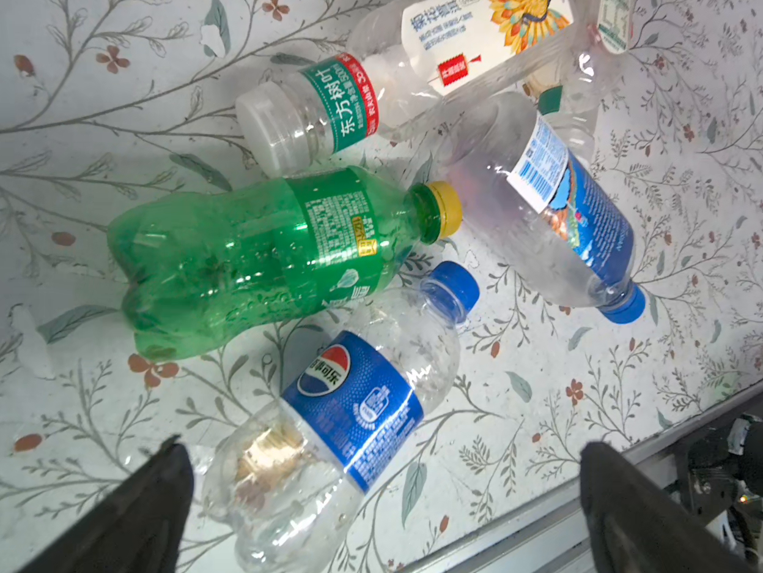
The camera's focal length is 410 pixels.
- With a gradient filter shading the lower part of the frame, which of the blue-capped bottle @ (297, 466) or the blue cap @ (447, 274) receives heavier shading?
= the blue-capped bottle
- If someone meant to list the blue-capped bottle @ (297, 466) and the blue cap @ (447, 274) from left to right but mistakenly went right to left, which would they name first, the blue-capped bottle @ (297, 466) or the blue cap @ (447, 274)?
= the blue cap
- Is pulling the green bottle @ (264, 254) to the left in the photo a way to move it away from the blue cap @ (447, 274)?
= yes
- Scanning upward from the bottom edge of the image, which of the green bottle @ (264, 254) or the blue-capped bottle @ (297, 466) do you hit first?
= the blue-capped bottle
